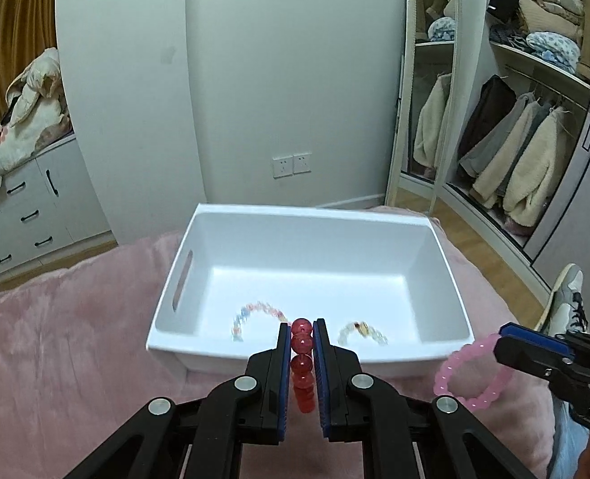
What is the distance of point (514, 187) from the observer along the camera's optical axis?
1097 mm

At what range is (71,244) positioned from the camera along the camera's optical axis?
3.581ft

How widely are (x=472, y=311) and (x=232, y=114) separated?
3.074ft

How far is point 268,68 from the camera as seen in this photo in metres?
0.839

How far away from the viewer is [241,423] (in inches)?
2.56

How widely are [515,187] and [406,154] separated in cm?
90.1

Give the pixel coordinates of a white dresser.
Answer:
(20, 207)

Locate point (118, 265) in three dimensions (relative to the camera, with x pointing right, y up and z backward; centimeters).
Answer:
(-27.5, -3.6, -36.7)

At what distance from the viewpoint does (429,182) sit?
66.22 inches

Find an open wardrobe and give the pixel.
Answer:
(532, 140)

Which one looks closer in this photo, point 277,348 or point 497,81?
point 277,348

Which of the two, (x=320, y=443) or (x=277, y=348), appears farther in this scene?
(x=320, y=443)

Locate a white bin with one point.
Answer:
[186, 243]

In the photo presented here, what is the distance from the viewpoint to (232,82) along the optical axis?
828 mm

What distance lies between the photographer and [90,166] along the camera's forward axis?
0.681 m

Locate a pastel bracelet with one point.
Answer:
[256,315]

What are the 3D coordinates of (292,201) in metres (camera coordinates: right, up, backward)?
(-0.013, 0.176, -1.291)

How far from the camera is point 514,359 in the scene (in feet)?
0.365

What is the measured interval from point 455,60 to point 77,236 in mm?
2033

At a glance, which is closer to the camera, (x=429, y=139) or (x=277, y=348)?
(x=277, y=348)

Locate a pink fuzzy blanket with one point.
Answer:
(47, 347)

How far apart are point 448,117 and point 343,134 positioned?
0.652m

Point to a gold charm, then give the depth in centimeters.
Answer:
(363,327), 31.8 centimeters
